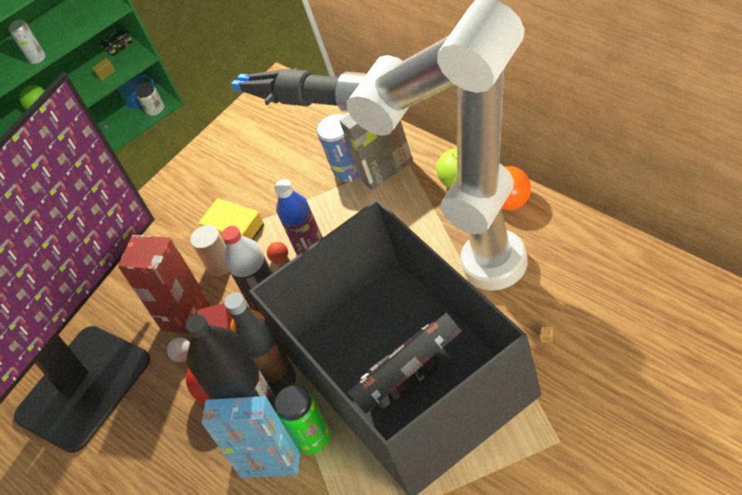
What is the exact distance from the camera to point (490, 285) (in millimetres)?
1915

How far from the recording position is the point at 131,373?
6.553 ft

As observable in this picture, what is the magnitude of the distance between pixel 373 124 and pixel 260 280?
350 mm

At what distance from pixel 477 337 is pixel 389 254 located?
225mm

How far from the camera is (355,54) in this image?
2.476 meters

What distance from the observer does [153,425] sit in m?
1.930

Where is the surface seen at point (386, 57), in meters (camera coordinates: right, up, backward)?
(0.024, 0.296, -1.790)

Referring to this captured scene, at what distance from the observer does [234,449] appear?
1.751 meters

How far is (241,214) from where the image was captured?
83.73 inches

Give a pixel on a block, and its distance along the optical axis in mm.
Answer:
(546, 334), 1831 mm

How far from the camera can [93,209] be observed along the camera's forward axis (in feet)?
6.223

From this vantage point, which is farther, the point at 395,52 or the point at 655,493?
the point at 395,52

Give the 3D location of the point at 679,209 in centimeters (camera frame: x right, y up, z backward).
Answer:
(55.5, 6.8, -206.7)

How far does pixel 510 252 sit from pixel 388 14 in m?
0.613

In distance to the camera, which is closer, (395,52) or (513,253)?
(513,253)

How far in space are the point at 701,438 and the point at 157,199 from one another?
3.748 feet

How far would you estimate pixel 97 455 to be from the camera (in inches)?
75.58
